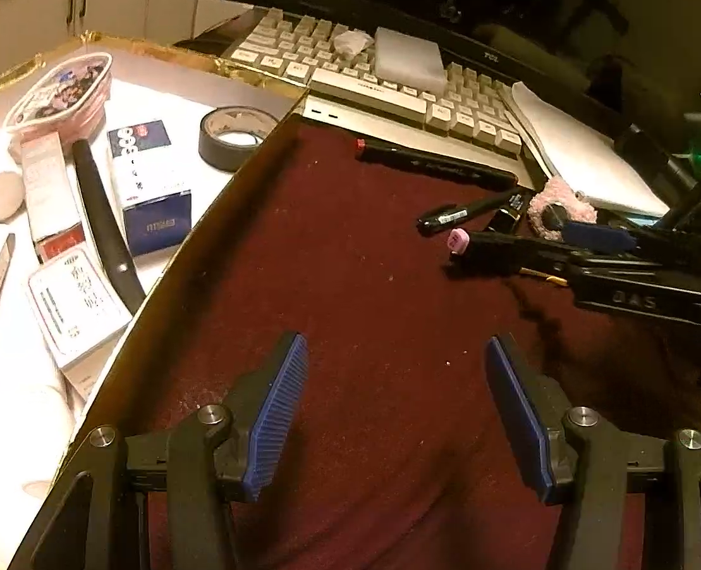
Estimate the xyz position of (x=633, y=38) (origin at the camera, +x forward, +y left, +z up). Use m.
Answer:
(0.285, -0.315, 0.274)

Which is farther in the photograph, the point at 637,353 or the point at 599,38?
the point at 599,38

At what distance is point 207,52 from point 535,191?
0.358m

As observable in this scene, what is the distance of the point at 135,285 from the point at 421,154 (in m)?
0.225

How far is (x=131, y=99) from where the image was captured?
0.817ft

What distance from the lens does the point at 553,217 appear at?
266mm

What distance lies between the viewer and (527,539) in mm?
136

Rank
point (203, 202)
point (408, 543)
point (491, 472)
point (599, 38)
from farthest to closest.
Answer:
point (599, 38) > point (203, 202) > point (491, 472) > point (408, 543)

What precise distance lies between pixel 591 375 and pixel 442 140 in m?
0.227

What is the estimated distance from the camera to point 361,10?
32.6 cm

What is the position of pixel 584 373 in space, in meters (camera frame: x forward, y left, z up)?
(0.206, -0.143, -0.059)

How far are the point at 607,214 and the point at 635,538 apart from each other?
0.272m

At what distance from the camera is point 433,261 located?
0.762 feet

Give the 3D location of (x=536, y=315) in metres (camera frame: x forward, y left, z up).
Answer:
(0.227, -0.118, -0.021)

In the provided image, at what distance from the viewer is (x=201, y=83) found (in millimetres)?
256

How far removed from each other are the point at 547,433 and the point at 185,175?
0.173 meters

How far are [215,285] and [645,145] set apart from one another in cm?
45.0

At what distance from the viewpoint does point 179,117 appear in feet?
0.826

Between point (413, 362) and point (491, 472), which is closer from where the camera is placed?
point (491, 472)

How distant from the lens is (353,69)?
30.9 cm

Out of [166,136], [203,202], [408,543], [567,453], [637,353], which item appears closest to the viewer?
[567,453]

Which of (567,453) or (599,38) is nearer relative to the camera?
(567,453)

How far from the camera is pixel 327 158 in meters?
0.270
